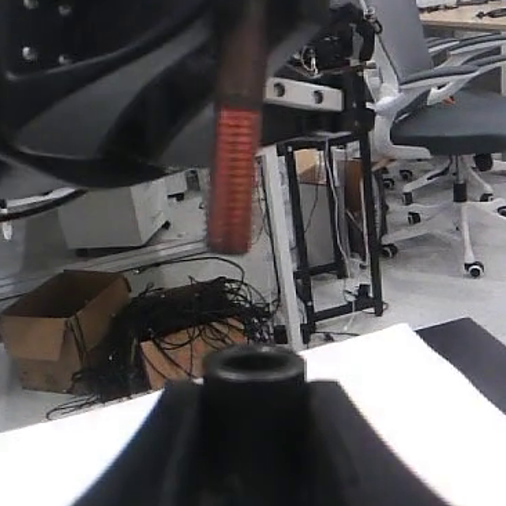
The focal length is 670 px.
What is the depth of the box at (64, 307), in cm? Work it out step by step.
Real size ≈ 41.5 cm
Edges: (20, 375), (88, 271)
Size in pixels = √((88 − 20)² + (375 − 271)²) = 124 px
Depth = focal length × real size ÷ size in pixels = 670 × 41.5 ÷ 124 = 224.2 cm
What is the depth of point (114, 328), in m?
2.240
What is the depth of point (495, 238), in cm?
286.0
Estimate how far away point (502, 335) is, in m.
2.180
